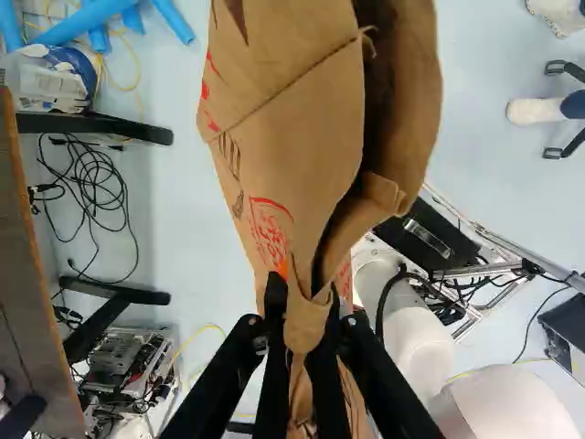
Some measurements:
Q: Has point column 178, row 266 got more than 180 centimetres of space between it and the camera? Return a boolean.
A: false
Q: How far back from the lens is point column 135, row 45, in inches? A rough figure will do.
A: about 33 inches
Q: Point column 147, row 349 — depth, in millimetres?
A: about 1157 millimetres
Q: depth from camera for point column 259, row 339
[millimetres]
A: about 120 millimetres
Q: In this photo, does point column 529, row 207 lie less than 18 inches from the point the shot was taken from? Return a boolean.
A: false
